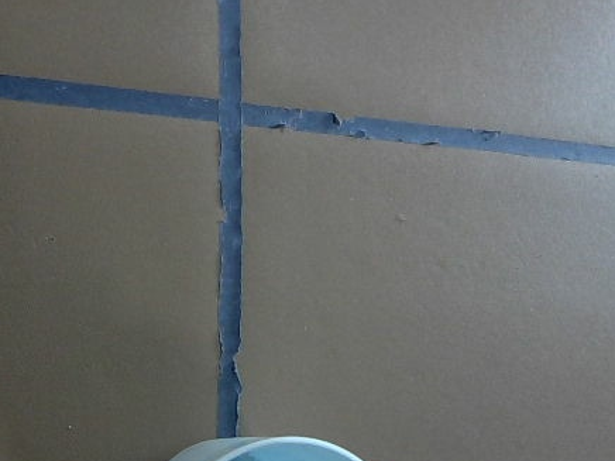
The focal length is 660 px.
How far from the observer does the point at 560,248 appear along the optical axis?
0.329 m

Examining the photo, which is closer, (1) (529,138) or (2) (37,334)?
(2) (37,334)

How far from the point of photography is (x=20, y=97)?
0.247 metres

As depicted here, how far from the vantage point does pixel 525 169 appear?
1.080 feet

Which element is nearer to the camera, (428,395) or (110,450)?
(110,450)

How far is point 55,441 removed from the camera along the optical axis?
0.230 m

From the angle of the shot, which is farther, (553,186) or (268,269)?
(553,186)

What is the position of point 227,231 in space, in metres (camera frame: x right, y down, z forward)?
(-0.033, 0.001, 0.268)

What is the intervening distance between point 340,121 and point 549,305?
135mm

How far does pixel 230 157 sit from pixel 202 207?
0.025m

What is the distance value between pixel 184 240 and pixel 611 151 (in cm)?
23.2

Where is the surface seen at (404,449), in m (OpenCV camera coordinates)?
(0.041, 0.094, 0.279)

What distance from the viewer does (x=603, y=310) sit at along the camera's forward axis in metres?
0.332

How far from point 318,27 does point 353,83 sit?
30 mm

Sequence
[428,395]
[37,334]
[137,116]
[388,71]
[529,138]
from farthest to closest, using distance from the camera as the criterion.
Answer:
[529,138], [388,71], [428,395], [137,116], [37,334]

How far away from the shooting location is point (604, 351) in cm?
32.8

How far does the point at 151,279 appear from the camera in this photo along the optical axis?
253 millimetres

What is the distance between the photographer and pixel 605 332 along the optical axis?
33.1 cm

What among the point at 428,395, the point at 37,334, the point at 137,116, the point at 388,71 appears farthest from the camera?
the point at 388,71

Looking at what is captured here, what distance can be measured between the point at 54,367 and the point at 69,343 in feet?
0.033

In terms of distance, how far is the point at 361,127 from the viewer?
0.299m

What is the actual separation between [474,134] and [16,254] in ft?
0.698

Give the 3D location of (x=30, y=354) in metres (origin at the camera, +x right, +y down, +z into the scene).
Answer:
(-0.100, 0.045, 0.232)
